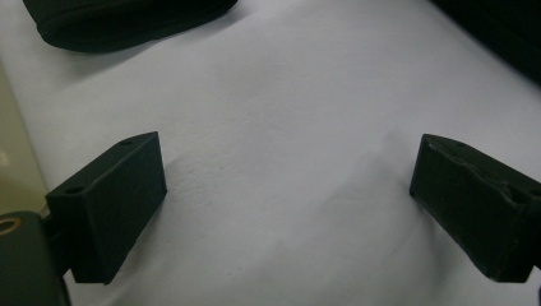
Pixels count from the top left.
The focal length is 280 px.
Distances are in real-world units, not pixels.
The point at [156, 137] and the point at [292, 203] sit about 5.0 centimeters from each other.
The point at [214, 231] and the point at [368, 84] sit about 8.8 centimeters from each other.
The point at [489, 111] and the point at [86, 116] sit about 16.7 centimeters from each other.
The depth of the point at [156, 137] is 8.6 centimeters.
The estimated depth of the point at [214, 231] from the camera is 9.1 centimeters.
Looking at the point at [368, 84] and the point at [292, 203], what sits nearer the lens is the point at [292, 203].
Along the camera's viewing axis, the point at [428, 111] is 11.6 centimeters out.
